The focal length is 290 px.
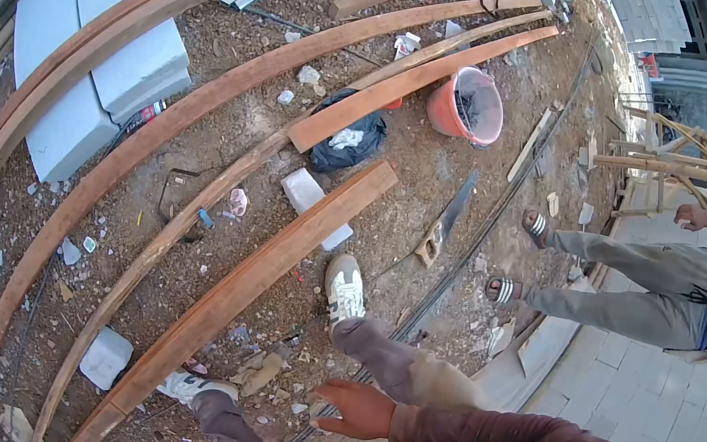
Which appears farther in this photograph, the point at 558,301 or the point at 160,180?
the point at 558,301

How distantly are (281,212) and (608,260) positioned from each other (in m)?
1.208

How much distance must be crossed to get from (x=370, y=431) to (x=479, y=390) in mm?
1221

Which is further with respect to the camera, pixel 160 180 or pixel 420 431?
pixel 160 180

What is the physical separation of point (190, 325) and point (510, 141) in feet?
4.334

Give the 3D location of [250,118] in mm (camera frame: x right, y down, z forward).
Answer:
(-247, -245, 639)

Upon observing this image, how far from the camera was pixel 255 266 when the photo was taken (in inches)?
22.47

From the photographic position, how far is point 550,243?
48.19 inches

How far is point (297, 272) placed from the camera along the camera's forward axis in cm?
76.6

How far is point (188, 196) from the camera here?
606mm

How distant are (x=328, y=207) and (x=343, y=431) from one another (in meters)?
0.427

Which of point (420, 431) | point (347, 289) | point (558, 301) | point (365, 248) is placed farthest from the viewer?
point (558, 301)

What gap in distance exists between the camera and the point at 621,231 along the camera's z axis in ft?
6.545

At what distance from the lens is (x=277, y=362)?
2.478 ft

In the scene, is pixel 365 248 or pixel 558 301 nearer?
pixel 365 248

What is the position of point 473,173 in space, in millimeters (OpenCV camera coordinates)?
(443, -182, 1016)

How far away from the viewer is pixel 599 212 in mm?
1871

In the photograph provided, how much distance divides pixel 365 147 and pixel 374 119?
7.6cm

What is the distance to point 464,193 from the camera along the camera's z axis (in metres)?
1.005

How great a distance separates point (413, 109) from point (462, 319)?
0.869 m

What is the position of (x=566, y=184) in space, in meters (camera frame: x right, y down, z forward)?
(1.314, -0.256, 1.464)

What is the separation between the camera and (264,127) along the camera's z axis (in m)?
0.658

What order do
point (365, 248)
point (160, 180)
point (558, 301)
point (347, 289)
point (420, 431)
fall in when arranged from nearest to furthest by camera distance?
point (420, 431) → point (160, 180) → point (347, 289) → point (365, 248) → point (558, 301)
